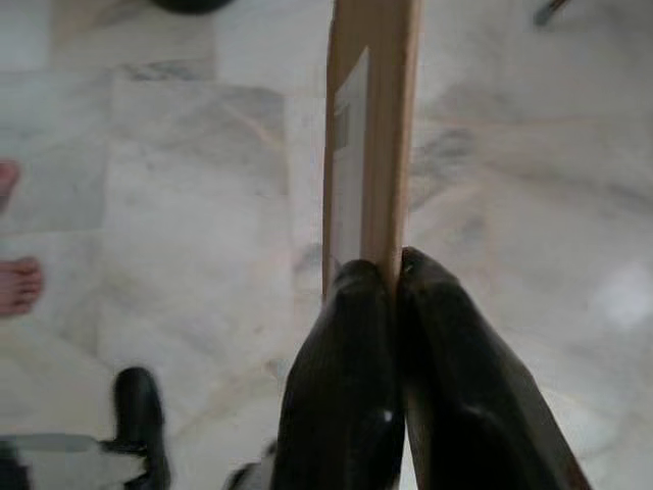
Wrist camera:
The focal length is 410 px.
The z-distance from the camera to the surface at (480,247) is 68.5 centimetres.
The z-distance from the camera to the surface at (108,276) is 69.9 centimetres.
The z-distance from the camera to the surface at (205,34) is 82.4 centimetres.
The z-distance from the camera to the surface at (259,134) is 74.0 centimetres.
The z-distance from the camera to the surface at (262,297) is 68.0 centimetres.
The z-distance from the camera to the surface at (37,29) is 85.4 centimetres.
